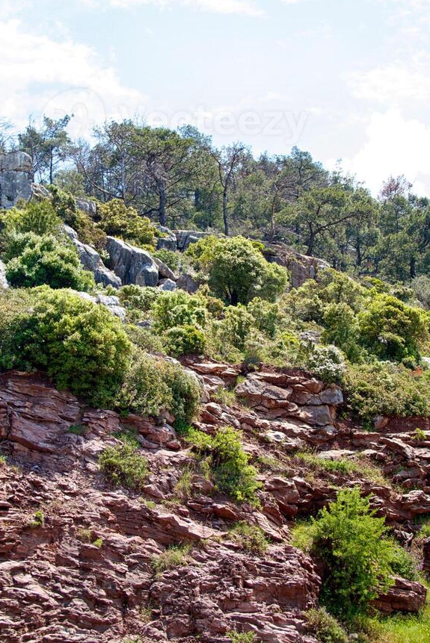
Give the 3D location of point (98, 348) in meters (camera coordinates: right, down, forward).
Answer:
(-3.35, 0.77, 15.99)

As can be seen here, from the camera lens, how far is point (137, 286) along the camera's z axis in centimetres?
2930

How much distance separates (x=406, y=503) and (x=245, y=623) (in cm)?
817

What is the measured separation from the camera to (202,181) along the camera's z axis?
192 feet

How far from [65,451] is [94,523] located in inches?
83.8

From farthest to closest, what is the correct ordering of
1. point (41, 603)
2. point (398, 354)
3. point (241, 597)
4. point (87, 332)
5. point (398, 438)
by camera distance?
point (398, 354), point (398, 438), point (87, 332), point (241, 597), point (41, 603)

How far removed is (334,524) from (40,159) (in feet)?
168

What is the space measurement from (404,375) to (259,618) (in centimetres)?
1364

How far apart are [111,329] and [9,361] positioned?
3071mm

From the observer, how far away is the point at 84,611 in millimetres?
11873

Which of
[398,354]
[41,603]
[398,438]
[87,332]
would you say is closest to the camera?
[41,603]

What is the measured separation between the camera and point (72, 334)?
52.0ft

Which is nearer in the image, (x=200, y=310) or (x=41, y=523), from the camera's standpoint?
(x=41, y=523)

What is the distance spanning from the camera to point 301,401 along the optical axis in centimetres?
2129

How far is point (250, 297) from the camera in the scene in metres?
32.1

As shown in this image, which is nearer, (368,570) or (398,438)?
(368,570)

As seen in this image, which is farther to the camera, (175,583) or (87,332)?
(87,332)

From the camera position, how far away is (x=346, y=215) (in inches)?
2005

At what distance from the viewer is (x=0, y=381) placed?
1533cm

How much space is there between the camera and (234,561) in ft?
46.2

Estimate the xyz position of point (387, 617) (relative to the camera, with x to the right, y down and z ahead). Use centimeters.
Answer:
(482, 827, 1576)

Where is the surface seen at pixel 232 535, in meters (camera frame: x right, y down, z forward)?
(0.45, 5.67, 14.85)

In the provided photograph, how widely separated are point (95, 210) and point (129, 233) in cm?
380
